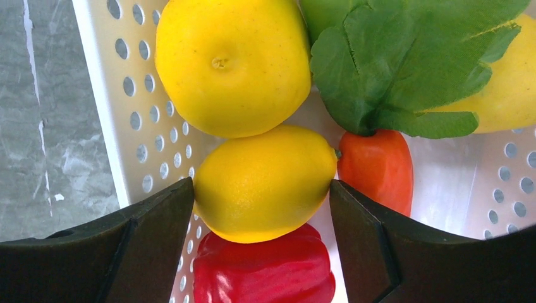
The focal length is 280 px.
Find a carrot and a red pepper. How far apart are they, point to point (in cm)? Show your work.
Carrot: at (379, 167), depth ≈ 14.2 cm
Red pepper: at (265, 271), depth ≈ 15.6 cm
Offset across the image ≈ 8.4 cm
Depth offset = 15.6 - 14.2 = 1.4 cm
Total distance = sqrt(offset across the image^2 + depth offset^2) = sqrt(8.4^2 + 1.4^2) = 8.5 cm
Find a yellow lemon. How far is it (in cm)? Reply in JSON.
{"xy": [265, 170], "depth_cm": 13.6}
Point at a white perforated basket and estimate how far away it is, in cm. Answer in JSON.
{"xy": [107, 101], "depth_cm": 10.2}
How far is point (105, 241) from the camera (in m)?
0.070
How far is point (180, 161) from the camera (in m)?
0.158
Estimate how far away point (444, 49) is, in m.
0.097
